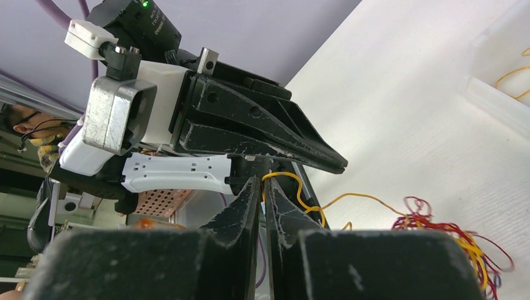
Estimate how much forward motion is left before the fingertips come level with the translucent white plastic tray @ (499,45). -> Estimated 0.204 metres.
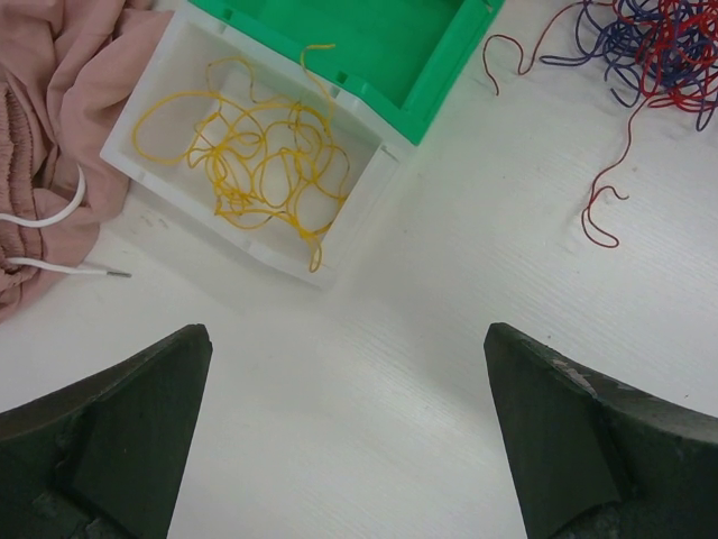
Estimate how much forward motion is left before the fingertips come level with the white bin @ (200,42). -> Estimated 0.257 metres.
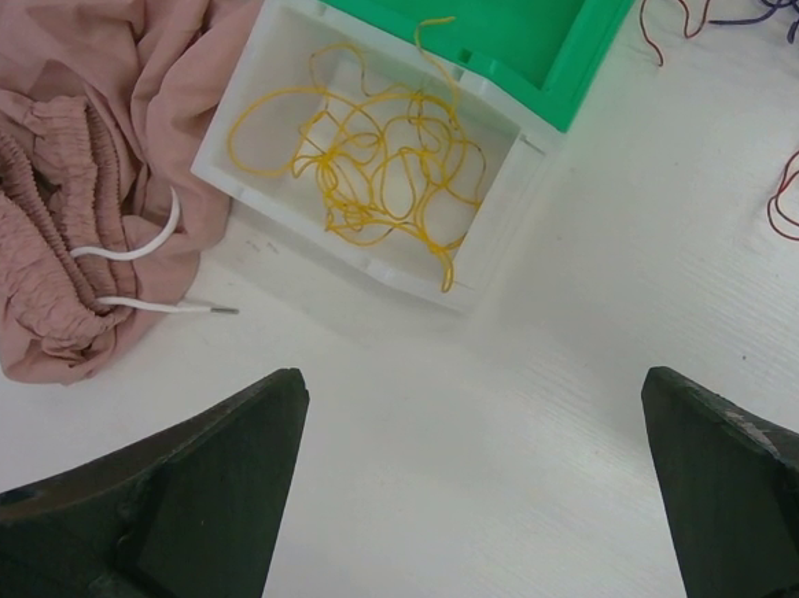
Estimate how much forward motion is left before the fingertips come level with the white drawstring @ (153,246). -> Estimated 0.195 metres.
